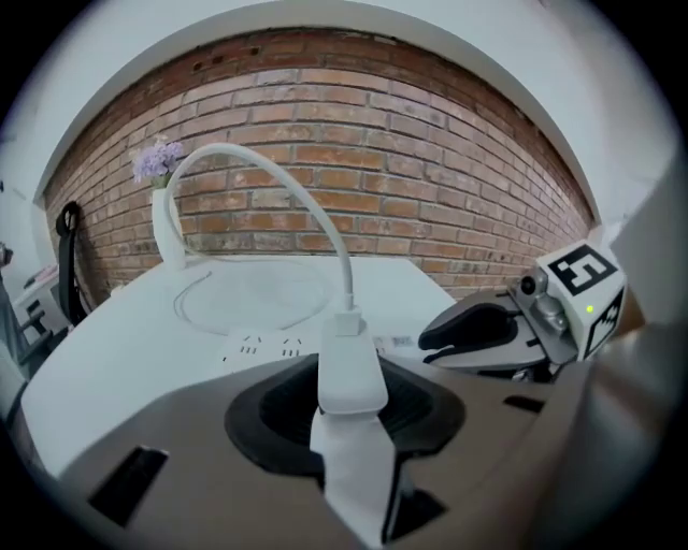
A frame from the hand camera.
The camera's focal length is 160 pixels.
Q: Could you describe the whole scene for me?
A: A gripper holds a white charger with a cable plugged into it, above a white table with a power strip on it. A second gripper with a black-and-white marker cube is at the right. Behind the table are a vase of purple flowers and a curved-looking brick wall.
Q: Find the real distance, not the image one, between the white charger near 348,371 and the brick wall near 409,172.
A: 51 centimetres
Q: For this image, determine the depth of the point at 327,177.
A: 39 centimetres
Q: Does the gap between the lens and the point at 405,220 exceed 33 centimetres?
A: yes
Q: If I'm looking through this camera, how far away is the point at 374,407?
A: 7 centimetres
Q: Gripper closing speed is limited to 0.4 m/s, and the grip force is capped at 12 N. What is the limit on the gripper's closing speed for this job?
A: The closing speed is limited to 0.4 m/s.
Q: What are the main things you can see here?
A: Charger, cable, power strip, table, flowers in a vase, gripper jaws, brick wall
